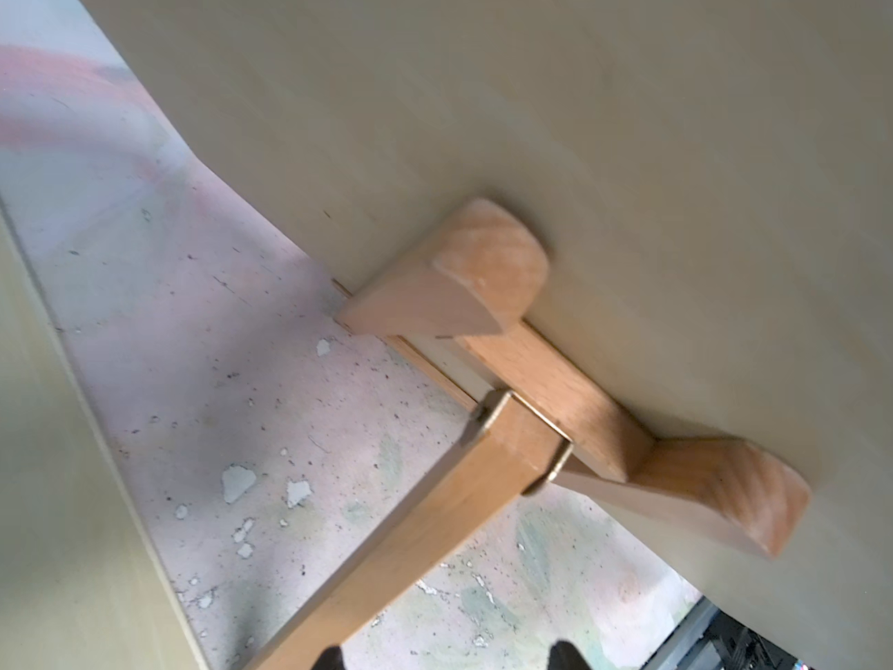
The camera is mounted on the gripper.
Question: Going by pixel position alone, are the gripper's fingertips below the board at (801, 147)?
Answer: Yes.

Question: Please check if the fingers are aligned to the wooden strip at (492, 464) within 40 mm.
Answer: Yes.

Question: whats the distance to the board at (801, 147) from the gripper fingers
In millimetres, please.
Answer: 94 mm.

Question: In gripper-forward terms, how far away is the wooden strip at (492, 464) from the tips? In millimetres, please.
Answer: 34 mm.

